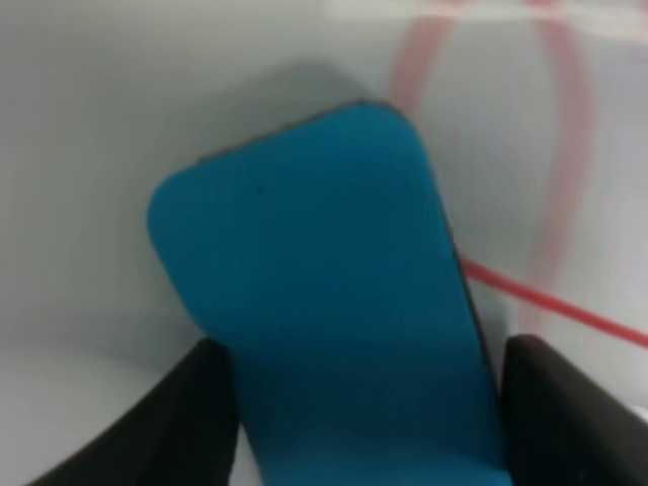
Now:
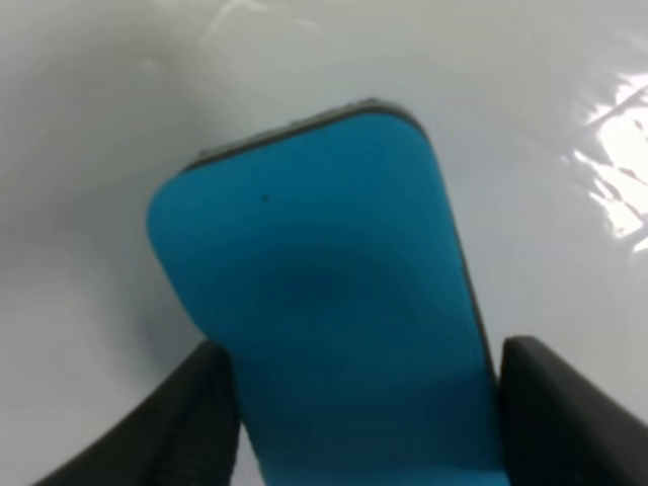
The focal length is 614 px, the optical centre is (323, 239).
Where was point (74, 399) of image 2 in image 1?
out of view
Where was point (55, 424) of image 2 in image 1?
out of view
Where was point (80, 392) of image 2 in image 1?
out of view
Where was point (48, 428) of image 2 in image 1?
out of view
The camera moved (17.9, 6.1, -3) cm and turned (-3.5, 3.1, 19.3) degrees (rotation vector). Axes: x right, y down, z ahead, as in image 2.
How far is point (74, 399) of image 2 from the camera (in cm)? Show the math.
Match in image 1: out of view, so can't triangulate
Estimated depth ≈ 16.1 cm
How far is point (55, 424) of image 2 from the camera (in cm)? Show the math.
Match in image 1: out of view, so can't triangulate
Estimated depth ≈ 16.3 cm
